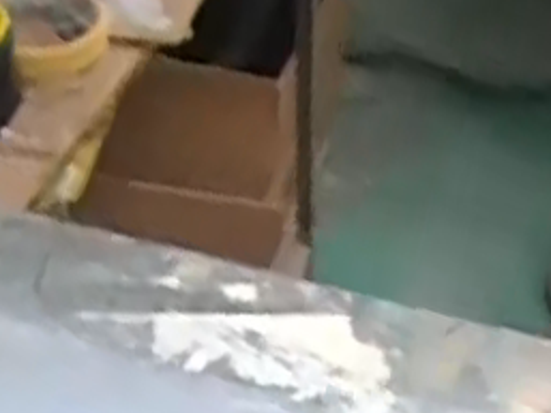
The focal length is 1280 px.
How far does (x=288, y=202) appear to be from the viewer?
1.55 metres

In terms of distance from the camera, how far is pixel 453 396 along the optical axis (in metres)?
0.61

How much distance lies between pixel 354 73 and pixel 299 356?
1.73 meters

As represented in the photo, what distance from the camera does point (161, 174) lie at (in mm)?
1502

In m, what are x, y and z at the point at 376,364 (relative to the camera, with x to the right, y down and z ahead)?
(0.050, 0.079, 0.631)

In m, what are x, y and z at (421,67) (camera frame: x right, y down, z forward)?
(0.265, -0.253, 2.327)

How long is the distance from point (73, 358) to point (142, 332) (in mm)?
40

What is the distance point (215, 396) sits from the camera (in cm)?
61.7

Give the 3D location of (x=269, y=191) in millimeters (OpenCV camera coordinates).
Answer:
(-8, -18, 1520)

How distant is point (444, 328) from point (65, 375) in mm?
188

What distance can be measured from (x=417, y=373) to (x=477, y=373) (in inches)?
1.16

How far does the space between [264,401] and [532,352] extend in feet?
0.46

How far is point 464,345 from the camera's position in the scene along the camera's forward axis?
0.63 meters

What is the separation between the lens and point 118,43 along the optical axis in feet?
2.93

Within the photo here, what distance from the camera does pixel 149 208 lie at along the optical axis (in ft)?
4.74

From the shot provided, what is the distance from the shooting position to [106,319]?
659 mm

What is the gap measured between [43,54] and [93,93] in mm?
41

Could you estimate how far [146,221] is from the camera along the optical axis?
1.45m
